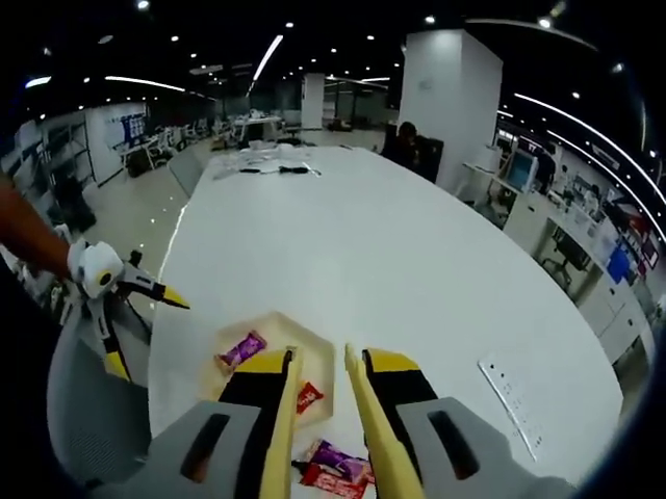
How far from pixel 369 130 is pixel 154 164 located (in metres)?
5.717

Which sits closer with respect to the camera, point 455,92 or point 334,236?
point 334,236

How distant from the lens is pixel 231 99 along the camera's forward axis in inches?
169.75

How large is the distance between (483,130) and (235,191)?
3059 millimetres

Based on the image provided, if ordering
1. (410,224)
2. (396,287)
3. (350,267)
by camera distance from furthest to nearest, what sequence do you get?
(410,224) → (350,267) → (396,287)

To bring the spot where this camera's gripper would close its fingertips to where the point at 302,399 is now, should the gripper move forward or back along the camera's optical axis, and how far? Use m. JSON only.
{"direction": "forward", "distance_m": 0.127}

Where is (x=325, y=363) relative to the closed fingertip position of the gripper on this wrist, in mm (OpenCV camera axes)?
(-17, 113, 183)

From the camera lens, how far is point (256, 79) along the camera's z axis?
4159 millimetres

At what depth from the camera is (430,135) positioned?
2278mm

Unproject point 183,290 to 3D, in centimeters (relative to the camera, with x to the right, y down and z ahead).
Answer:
(-32.0, 7.9, 40.5)

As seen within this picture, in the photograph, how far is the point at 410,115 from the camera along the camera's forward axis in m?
2.455

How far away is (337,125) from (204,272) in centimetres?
613.6

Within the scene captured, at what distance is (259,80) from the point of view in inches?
165.34

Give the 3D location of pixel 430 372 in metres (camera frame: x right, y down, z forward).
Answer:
(0.172, 0.201, 0.307)

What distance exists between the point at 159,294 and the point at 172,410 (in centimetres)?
19.0

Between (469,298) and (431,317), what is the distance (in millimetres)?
135

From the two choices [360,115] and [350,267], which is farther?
[360,115]

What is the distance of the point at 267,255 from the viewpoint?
1.699 feet

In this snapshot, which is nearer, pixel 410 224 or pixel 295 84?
pixel 410 224

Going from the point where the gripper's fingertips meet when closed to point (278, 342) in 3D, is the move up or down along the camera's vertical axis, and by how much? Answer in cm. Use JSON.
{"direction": "down", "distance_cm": 9.0}

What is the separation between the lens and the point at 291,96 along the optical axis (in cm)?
469.9

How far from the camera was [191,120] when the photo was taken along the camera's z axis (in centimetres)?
423.1

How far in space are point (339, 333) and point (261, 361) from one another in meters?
0.300

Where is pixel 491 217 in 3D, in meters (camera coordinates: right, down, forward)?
(1.972, -0.449, 2.113)

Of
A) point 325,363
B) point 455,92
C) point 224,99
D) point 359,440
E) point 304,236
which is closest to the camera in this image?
point 359,440

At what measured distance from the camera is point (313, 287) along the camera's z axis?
1.471 ft

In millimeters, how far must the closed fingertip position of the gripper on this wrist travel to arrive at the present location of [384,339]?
267
